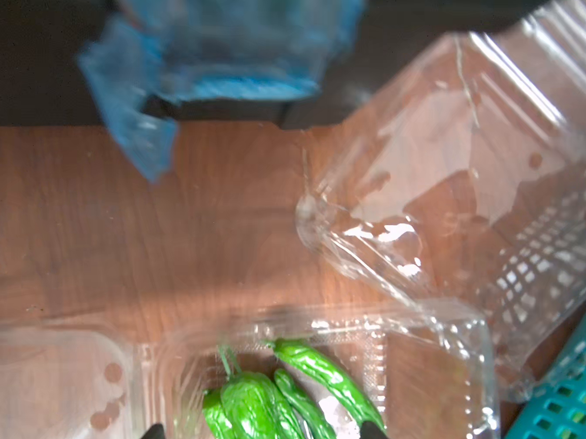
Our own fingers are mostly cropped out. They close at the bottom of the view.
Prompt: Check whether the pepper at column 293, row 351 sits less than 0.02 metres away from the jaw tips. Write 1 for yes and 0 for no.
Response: 0

